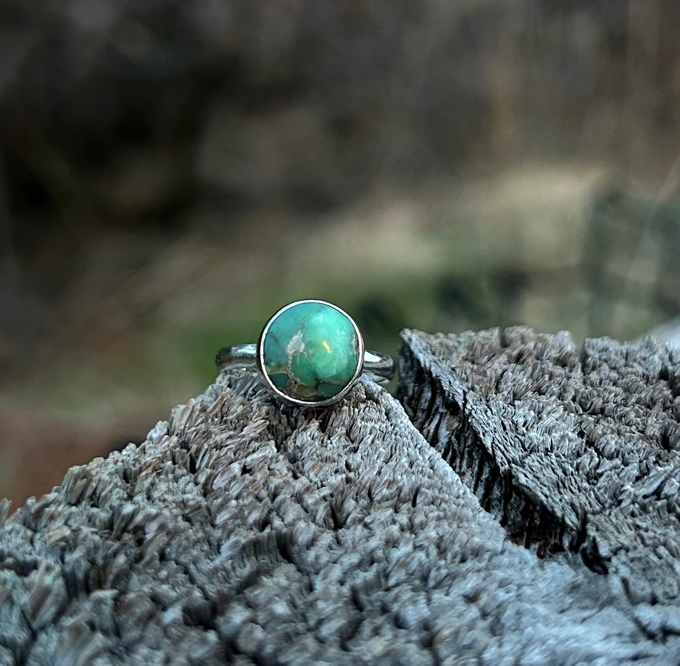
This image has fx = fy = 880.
From where this photo was taken, how far away is the bezel setting (cm)? Just the number.
Answer: 9.2
Can you estimate how wide the bezel setting actually is (cm)? Just the number.
Answer: 1.2
Tell me the distance between the camera and the silver ring at (308, 354). I need it in cm. Just the number.
Answer: 9.5
Longest side of the hammered silver band at (249, 360) — how long (cm)? Just the number.
Answer: 2.1
